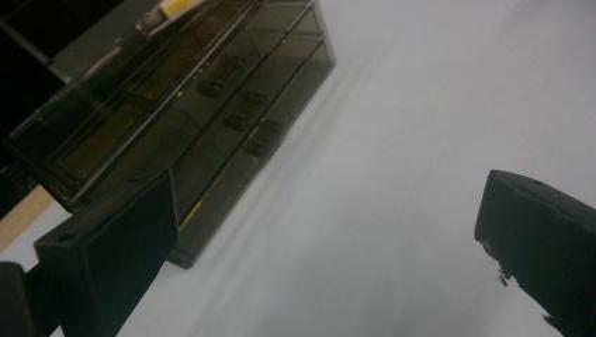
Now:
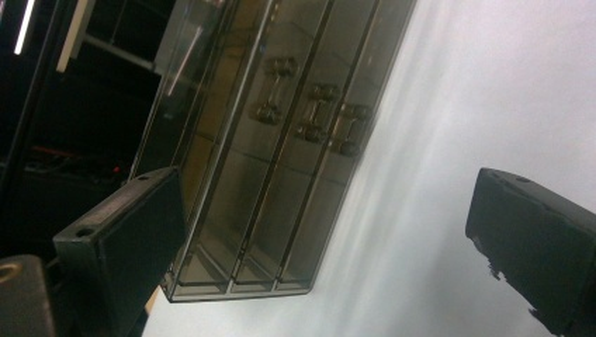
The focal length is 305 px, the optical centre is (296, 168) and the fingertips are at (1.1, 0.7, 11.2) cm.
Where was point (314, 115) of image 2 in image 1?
[243, 112]
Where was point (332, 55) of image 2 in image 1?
[268, 76]
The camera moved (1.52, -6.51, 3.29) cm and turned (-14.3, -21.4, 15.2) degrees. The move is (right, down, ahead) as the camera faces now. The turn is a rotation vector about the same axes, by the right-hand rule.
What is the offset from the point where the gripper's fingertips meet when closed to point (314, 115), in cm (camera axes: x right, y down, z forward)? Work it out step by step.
In image 1: (243, 112)
Lens distortion: small
Without the rotation = (243, 112) rotated by (14.3, 21.4, -15.2) degrees = (333, 30)
Shift in y = 30 - 115 = -85 px
Pixels from centre = 30 - 168 = -138 px
Depth = (focal length · move down - pixels from centre · move ahead) / shift = (305 · (-6.51) - (-138) · 3.29) / (-85) = (-1985.55 - (-454.02)) / (-85) = -1531.53 / (-85) = 18.0 cm
Right of the camera = (x - centre x) · depth / focal length = (314 - 296) · 18.0 / 305 = 1.1 cm
Down from the camera = (y - centre y) · depth / focal length = (115 - 168) · 18.0 / 305 = -3.1 cm
From the fingertips = (right, down, depth) - fingertips = (1.1, -3.1, 18.0) - (1.1, 0.7, 11.2) = (0.0, -3.8, 6.8) cm
Between the fingers? no
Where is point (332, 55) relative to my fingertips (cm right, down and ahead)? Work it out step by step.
In image 1: (268, 76)
Lens distortion: small
Without the rotation = (268, 76) rotated by (14.3, 21.4, -15.2) degrees = (349, -23)
Shift in y = -23 - 55 = -78 px
Pixels from centre = -23 - 168 = -191 px
Depth = (focal length · move down - pixels from centre · move ahead) / shift = (305 · (-6.51) - (-191) · 3.29) / (-78) = (-1985.55 - (-628.39)) / (-78) = -1357.16 / (-78) = 17.4 cm
Right of the camera = (x - centre x) · depth / focal length = (332 - 296) · 17.4 / 305 = 2.1 cm
Down from the camera = (y - centre y) · depth / focal length = (55 - 168) · 17.4 / 305 = -6.4 cm
From the fingertips = (right, down, depth) - fingertips = (2.1, -6.4, 17.4) - (1.1, 0.7, 11.2) = (1.0, -7.1, 6.2) cm
Between the fingers? no
